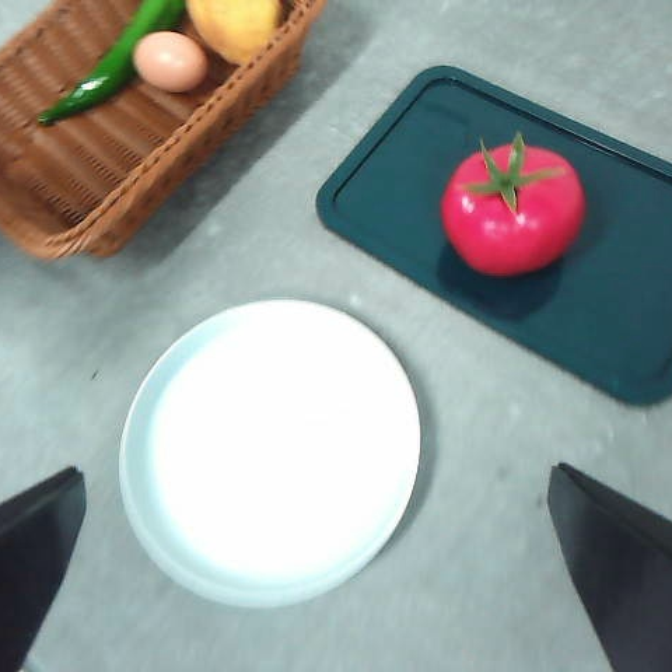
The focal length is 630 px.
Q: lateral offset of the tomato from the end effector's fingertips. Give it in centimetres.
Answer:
11.3 cm to the right.
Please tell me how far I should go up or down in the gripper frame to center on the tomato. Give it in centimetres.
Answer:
0.8 cm up.
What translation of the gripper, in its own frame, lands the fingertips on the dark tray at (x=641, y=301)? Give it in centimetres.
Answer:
20.2 cm to the right, then 5.2 cm down, then 27.1 cm forward.
